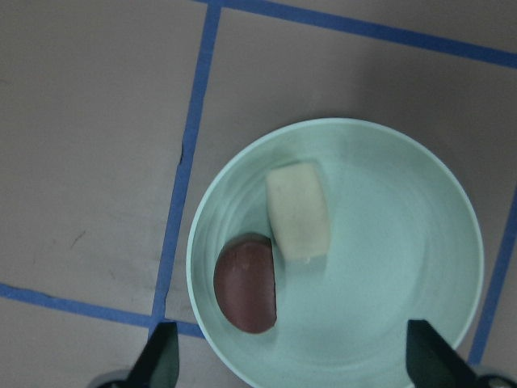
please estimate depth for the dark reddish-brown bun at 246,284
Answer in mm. 235
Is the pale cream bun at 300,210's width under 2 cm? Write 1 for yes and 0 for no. 0
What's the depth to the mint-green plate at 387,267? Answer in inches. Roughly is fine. 11
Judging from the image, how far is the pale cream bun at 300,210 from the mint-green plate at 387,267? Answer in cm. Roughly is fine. 8
